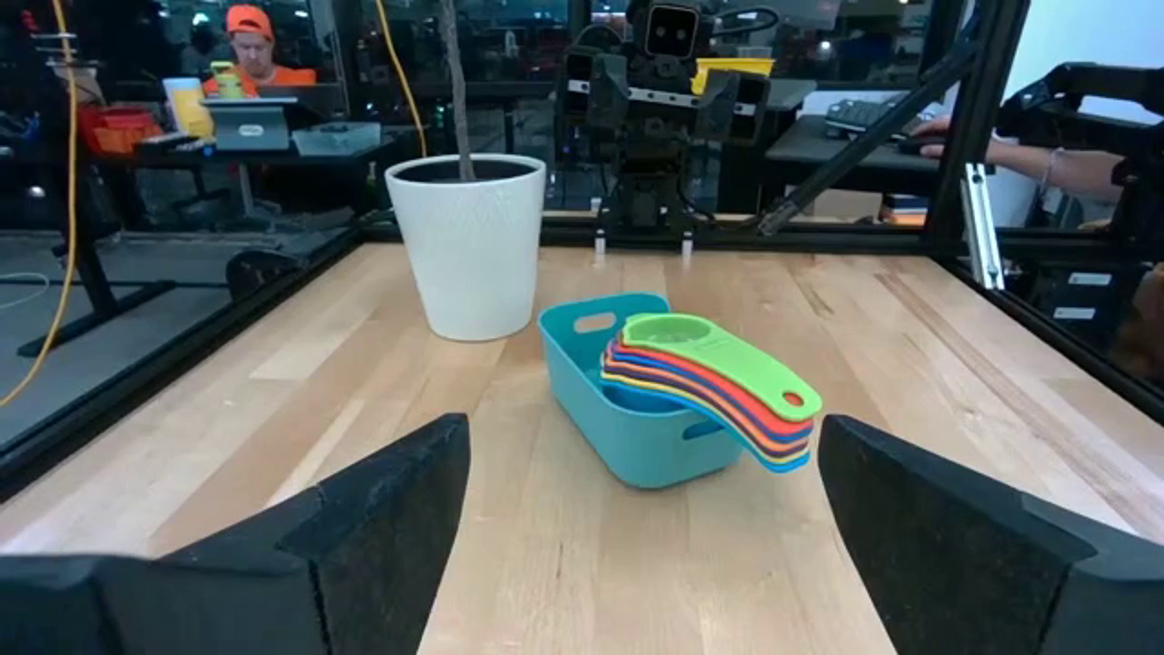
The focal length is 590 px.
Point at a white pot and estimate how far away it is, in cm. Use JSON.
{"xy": [470, 221], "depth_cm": 45.3}
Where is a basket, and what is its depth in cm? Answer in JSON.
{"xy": [661, 446], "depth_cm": 32.3}
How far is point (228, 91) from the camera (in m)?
2.22
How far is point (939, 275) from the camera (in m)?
0.66
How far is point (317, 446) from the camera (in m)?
0.38
